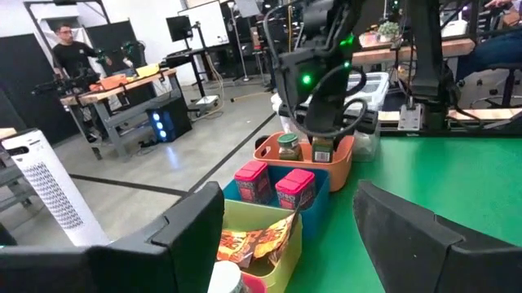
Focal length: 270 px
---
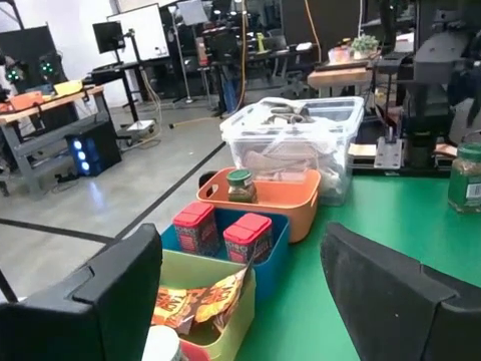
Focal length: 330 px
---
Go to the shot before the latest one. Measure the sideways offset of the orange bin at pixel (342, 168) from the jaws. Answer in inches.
right: 5.6
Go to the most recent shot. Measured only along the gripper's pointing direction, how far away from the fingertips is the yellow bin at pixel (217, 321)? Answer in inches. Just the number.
7.6
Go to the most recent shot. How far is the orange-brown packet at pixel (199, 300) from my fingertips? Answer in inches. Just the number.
12.7
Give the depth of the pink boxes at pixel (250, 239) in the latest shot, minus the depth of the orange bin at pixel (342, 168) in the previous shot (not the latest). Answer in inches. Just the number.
-3.1
